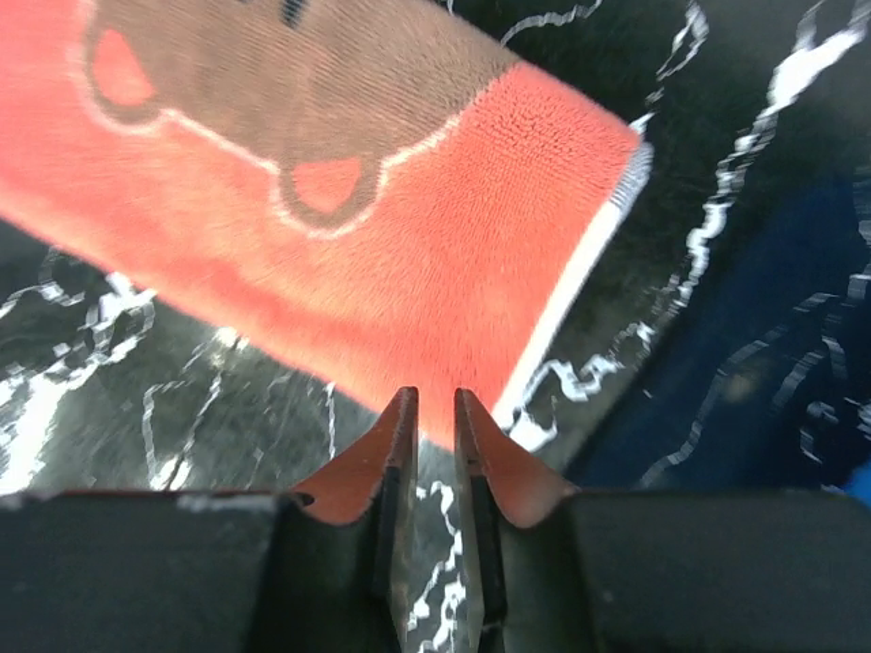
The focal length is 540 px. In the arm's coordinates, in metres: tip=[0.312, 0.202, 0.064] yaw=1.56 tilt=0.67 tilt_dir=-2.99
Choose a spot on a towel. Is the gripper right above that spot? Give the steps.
Towel: at (346, 182)
Spot straight below the gripper: (450, 365)
Gap right in the image ~ -0.034 m
Gap up in the image ~ 0.062 m
Image right, in the arm's axes = (cos(yaw), sin(yaw)) = (cos(1.56), sin(1.56)) = (0.011, 1.000)
Image up, in the arm's axes = (-sin(yaw), cos(yaw)) = (-1.000, 0.011)
Move = gap right * image right + gap up * image up = -0.034 * (0.011, 1.000) + 0.062 * (-1.000, 0.011) = (-0.062, -0.033) m
Target = tip + move = (0.312, 0.202) + (-0.062, -0.033) = (0.250, 0.169) m
Distance to move = sqrt((-0.062)**2 + (-0.033)**2) = 0.070 m
Lined up (within 0.02 m)? 0.070 >= 0.02, so no
